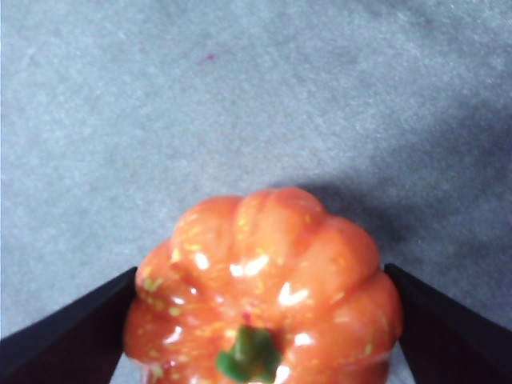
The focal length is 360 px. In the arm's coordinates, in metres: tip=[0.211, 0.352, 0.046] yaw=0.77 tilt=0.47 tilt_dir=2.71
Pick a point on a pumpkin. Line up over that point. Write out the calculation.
Pumpkin: pixel (266, 290)
Spot straight below the gripper: (265, 277)
Offset right in the image ≈ 0.007 m
Offset up in the image ≈ 0.004 m
Image right, in the arm's axes = (cos(yaw), sin(yaw)) = (cos(0.77), sin(0.77)) = (0.718, 0.696)
Image up, in the arm's axes = (-sin(yaw), cos(yaw)) = (-0.696, 0.718)
Move = offset right × image right + offset up × image up = 0.007 × (0.718, 0.696) + 0.004 × (-0.696, 0.718) = (0.002, 0.008) m
New position = tip + move = (0.211, 0.352) + (0.002, 0.008) = (0.213, 0.360) m
Distance to move = √(0.002² + 0.008²) = 0.008 m
Lined up before the move (within 0.02 m)? 0.008 < 0.02, so yes
